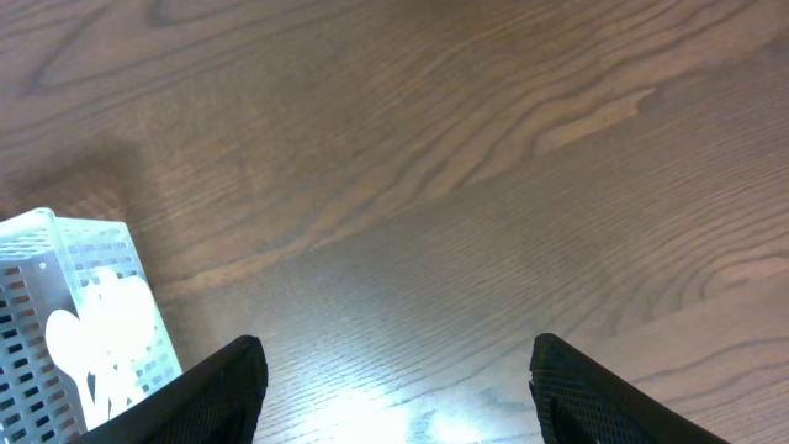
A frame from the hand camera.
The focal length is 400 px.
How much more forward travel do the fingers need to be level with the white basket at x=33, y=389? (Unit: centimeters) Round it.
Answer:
18
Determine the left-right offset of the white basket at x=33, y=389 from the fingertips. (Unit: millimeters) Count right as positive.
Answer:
-314
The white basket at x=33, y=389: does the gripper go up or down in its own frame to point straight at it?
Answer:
down
